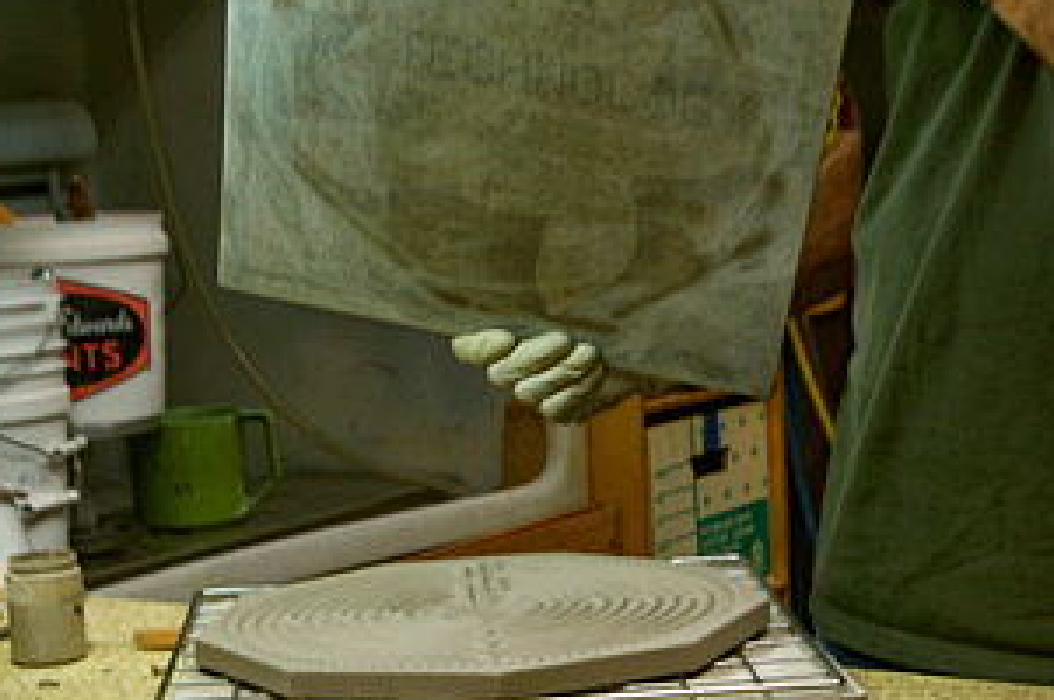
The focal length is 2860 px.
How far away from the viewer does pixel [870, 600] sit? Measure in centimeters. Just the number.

180.6

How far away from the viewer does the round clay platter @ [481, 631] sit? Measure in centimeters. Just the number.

151.4

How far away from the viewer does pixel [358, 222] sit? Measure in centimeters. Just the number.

173.6

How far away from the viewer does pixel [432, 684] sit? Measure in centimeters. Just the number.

143.5

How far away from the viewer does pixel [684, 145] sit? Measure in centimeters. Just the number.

176.2

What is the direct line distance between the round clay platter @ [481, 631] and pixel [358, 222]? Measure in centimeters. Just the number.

33.1

